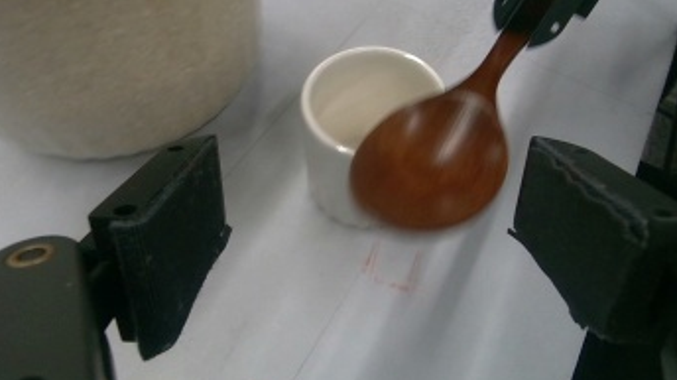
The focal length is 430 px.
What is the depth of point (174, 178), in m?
0.087
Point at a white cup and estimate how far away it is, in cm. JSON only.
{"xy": [369, 79], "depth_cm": 20.6}
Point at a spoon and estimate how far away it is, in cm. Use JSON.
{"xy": [430, 158], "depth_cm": 14.8}
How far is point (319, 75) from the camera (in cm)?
18.7
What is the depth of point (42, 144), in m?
0.206
